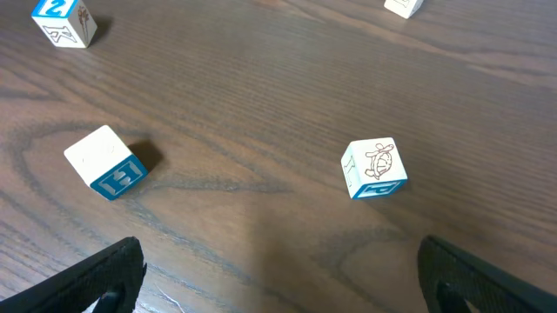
Input: Along the gripper's pointing direction, would the block @ column 110, row 169 lie beyond a 11 cm advance?
Output: nope
Input: Would a move to the left bring the gripper in line with the block @ column 110, row 169?
Output: yep
